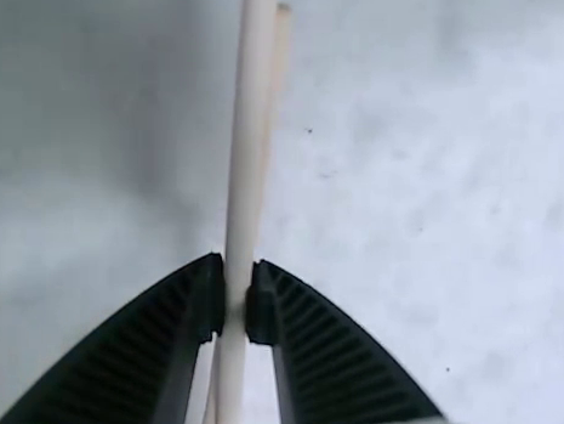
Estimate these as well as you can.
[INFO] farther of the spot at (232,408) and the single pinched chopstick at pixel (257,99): The spot at (232,408).
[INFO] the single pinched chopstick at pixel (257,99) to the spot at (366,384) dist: 0.06m.
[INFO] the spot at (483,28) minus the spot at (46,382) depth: 0.05m.
